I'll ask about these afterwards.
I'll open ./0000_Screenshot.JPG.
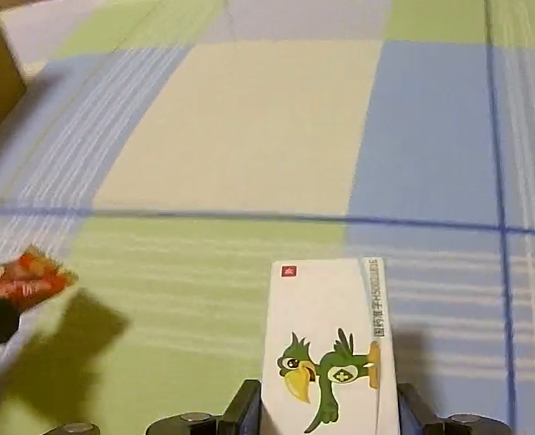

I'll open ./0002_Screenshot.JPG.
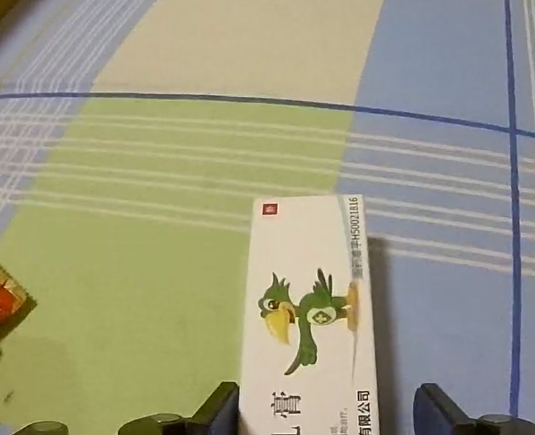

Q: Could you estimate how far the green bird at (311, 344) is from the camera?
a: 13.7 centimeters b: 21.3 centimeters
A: a
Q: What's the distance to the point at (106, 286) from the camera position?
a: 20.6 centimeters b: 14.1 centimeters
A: a
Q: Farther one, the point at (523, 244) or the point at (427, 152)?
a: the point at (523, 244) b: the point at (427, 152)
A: b
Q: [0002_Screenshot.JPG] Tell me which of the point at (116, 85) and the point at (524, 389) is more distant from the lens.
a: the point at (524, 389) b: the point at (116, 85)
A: b
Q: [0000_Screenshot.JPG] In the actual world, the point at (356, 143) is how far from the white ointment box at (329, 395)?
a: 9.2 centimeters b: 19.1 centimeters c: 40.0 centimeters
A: b
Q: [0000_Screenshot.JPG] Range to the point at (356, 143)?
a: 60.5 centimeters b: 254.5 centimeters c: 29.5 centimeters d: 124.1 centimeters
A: c
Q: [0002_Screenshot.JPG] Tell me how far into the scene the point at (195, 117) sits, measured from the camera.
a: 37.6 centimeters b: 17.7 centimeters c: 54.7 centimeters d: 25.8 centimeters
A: d
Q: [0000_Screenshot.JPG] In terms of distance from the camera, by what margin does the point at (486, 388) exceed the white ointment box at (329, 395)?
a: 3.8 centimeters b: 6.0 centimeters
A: b
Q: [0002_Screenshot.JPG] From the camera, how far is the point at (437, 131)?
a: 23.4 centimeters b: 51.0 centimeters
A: a
